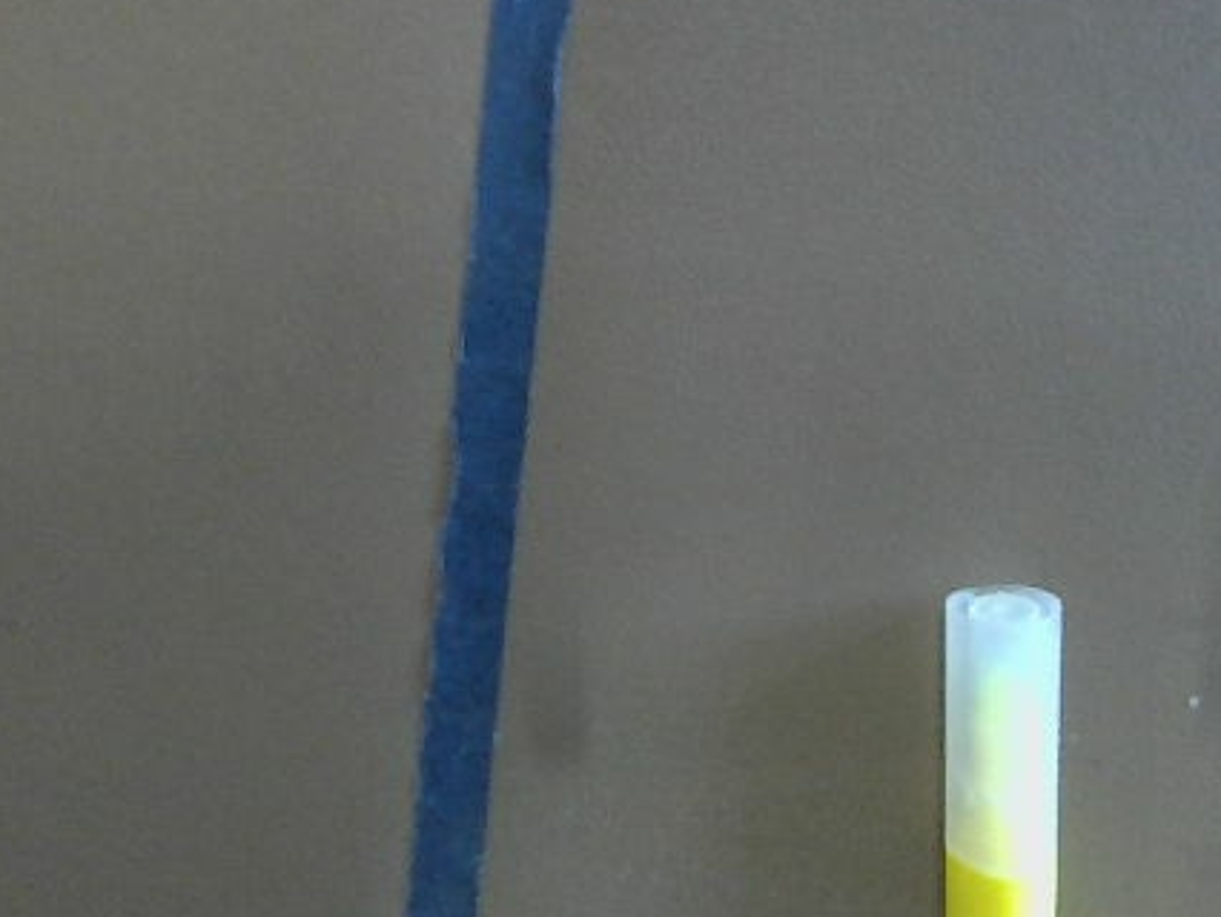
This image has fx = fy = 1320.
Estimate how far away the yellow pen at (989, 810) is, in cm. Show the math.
Actual size ≈ 1.5 cm
Endpoints: (947, 810), (1056, 811)
Size in the image = √((1056 - 947)² + (811 - 810)²) = 109 px
Distance = focal length · actual size / size in the image = 1320 · 1.5 / 109 = 18.2 cm
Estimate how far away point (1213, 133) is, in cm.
17.8
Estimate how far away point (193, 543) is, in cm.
17.8
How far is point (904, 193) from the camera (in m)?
0.177
